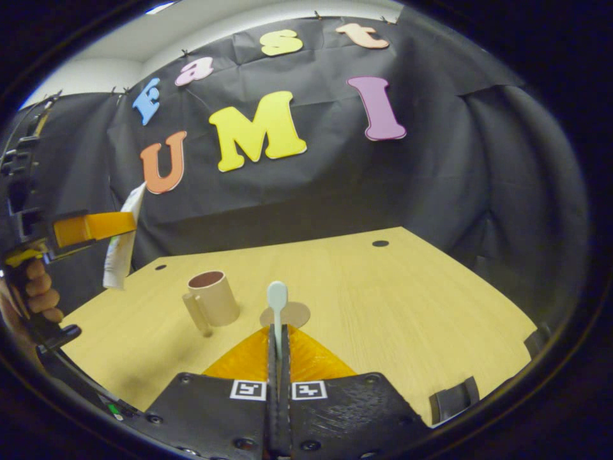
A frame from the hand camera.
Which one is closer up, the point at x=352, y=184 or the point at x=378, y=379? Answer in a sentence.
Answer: The point at x=378, y=379 is closer to the camera.
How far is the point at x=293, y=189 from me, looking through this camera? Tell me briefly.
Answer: Roughly 714 mm from the viewpoint.
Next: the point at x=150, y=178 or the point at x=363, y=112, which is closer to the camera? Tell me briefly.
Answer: Looks like the point at x=363, y=112.
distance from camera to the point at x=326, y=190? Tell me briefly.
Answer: Approximately 707 mm.
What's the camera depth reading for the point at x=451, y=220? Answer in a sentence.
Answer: It's about 651 mm away.
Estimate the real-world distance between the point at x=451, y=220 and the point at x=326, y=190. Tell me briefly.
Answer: Straight line: 509 mm.
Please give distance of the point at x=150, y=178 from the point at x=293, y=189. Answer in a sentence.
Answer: It comes to 735 mm.
